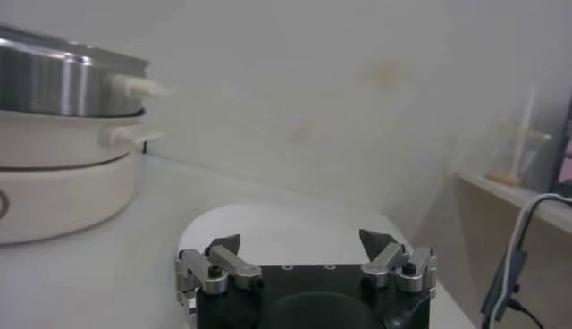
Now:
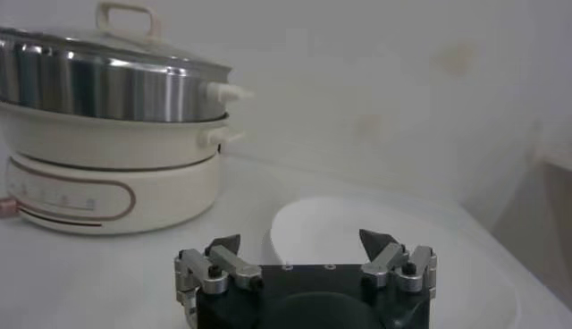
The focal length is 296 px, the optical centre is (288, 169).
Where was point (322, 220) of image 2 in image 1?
[244, 229]
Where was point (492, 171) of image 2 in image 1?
[414, 186]
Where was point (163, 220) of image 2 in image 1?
[54, 227]
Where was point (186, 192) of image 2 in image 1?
[87, 196]
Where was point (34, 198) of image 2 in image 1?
out of view
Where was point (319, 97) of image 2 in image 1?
[255, 103]
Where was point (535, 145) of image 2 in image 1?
[450, 164]
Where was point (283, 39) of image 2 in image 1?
[222, 41]
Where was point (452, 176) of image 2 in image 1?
[379, 189]
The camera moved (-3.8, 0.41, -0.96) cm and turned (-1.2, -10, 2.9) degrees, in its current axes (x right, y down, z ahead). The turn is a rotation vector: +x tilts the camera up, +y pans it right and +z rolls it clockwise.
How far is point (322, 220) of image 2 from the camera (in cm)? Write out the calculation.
Match in image 1: (244, 229)
Lens distortion: small
With the camera's turn undone = (244, 229) rotated by (1.2, 10, -2.9) degrees = (299, 223)
Shift in x = 299 - 322 = -23 px
Pixels from centre = 299 - 288 = 11 px
Depth = (focal length * move right - pixels from centre * move ahead) / shift = (296 * (-3.8) - 11 * (-0.96)) / (-23) = (-1124.8 - (-10.56)) / (-23) = -1114.24 / (-23) = 48.4 cm
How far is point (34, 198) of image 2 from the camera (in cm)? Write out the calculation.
Match in image 1: out of view, so can't triangulate
Depth by eye: about 33.3 cm
